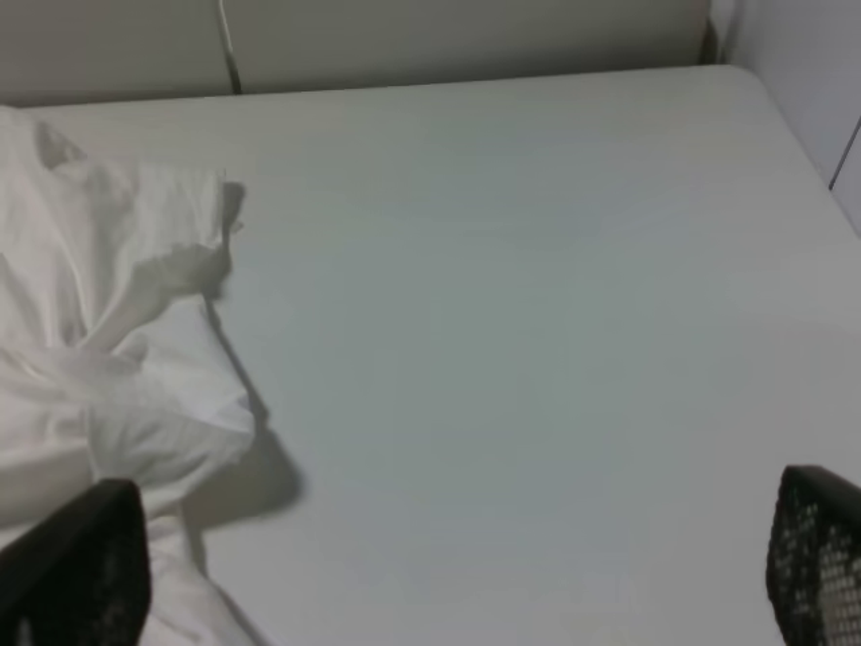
1. Estimate how far the white cloth @ x=121, y=386 sits to the left or right of the gripper tips.
1. 171 mm left
2. 171 mm right
1
2. Given the gripper's current pointing direction, how far ahead of the fingertips is the white cloth @ x=121, y=386?
1. 201 mm
2. 532 mm
3. 327 mm
4. 124 mm
3
